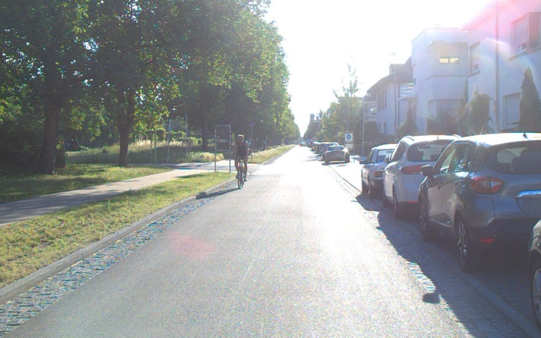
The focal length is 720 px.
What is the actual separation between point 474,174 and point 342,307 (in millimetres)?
2756

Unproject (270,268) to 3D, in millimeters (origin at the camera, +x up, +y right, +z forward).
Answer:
(-1117, 2, 8539)

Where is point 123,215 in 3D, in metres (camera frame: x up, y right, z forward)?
(-0.85, -2.87, 13.98)

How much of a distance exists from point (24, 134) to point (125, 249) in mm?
16185

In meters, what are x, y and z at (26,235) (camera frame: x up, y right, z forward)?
(-0.96, -3.71, 10.88)

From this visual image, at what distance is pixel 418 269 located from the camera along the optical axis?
28.4 ft

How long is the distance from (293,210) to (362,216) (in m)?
1.57

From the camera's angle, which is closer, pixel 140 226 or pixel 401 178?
pixel 140 226

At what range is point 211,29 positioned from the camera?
3300 cm

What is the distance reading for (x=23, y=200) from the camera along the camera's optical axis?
53.2 ft

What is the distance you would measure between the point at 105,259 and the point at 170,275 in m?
1.65

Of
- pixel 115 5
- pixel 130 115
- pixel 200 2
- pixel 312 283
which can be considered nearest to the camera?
pixel 312 283

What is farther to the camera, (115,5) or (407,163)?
(115,5)

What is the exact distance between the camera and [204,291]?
24.1ft

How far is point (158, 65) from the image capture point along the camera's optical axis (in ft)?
111

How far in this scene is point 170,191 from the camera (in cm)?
2075

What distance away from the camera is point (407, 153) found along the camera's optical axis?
45.6 feet

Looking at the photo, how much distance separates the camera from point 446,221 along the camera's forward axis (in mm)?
9600

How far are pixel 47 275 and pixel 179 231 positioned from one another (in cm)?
402

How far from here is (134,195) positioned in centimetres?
1825

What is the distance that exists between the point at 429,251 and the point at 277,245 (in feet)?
7.04

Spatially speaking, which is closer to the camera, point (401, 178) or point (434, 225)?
point (434, 225)

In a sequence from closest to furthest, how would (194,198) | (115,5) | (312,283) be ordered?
(312,283), (194,198), (115,5)
